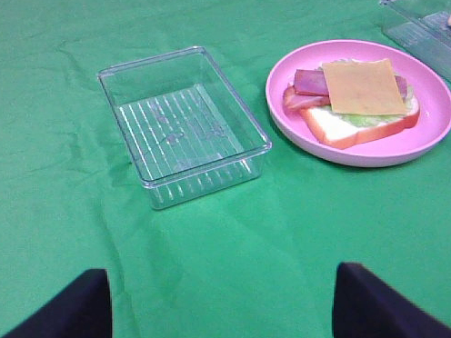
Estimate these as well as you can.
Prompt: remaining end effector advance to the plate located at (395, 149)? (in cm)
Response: Around 37.0 cm.

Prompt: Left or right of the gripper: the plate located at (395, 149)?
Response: Right.

